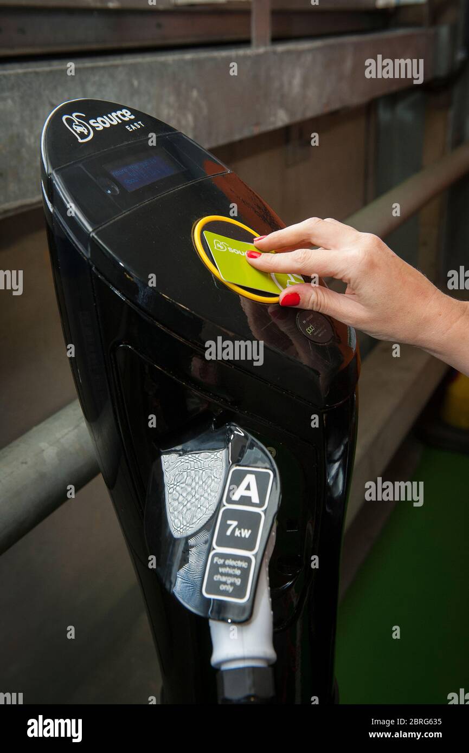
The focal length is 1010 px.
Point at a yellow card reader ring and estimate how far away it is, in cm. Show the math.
Location: (232, 260)
Edges: (198, 221), (277, 298)
Size in pixels = √((277 - 198)² + (298 - 221)²) = 110 px
True size ≈ 9.4 cm
Distance from the camera = focal length · true size / size in pixels = 1010 · 9.4 / 110 = 86.3 cm
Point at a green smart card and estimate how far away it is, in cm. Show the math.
Location: (242, 267)
Edges: (204, 234), (283, 289)
Size in pixels = √((283 - 204)² + (289 - 234)²) = 96 px
True size ≈ 8.2 cm
Distance from the camera = focal length · true size / size in pixels = 1010 · 8.2 / 96 = 86.3 cm
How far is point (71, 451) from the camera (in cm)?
105.5
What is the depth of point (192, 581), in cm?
80.9
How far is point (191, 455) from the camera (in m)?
0.836
